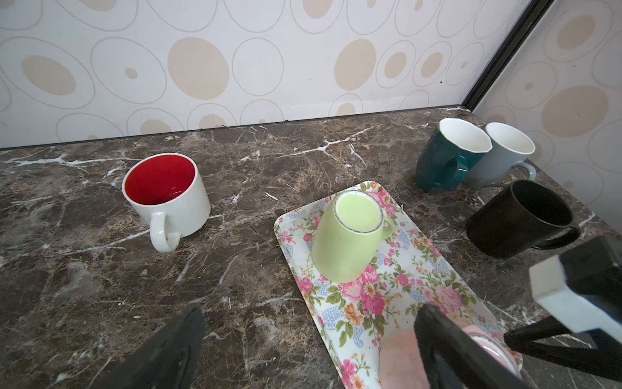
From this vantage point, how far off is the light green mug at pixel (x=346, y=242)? 23.7 centimeters.
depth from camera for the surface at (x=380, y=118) 56.3 centimeters.
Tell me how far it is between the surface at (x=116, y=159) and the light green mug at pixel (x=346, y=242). 42.6 centimeters.
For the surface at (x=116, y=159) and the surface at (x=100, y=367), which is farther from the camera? The surface at (x=116, y=159).
